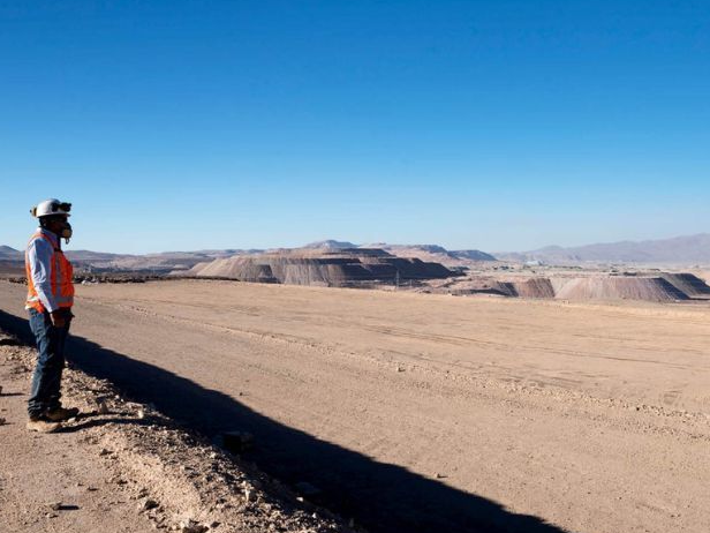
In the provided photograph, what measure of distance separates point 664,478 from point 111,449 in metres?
6.14

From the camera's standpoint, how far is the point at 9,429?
641 centimetres

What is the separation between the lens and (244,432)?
29.3 ft

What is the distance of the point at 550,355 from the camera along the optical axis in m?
18.4

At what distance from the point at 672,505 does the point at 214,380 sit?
8452 millimetres

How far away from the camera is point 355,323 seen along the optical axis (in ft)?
88.7

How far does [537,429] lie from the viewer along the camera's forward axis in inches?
378

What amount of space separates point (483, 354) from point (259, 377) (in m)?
7.64

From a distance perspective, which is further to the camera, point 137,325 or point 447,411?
point 137,325

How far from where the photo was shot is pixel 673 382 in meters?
14.8

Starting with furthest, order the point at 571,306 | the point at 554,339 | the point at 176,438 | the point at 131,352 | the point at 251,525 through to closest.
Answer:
the point at 571,306
the point at 554,339
the point at 131,352
the point at 176,438
the point at 251,525

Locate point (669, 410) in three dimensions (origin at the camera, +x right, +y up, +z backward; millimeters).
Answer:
(5344, -2445, -11184)

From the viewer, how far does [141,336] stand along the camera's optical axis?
19759 mm

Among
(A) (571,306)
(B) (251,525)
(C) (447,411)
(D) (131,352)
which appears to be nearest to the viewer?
(B) (251,525)

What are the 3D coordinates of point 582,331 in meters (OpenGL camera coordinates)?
(8.56, -2.46, -24.70)

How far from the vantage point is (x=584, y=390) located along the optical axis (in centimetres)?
1344

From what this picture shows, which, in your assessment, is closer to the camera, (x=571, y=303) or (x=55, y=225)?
(x=55, y=225)

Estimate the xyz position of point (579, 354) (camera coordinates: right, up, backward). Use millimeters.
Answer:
(6425, -2533, -18832)

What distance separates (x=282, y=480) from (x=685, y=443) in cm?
569

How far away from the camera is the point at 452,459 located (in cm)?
817

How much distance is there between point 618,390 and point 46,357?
11.3 metres

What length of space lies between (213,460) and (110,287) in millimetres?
48829

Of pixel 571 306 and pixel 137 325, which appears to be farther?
pixel 571 306
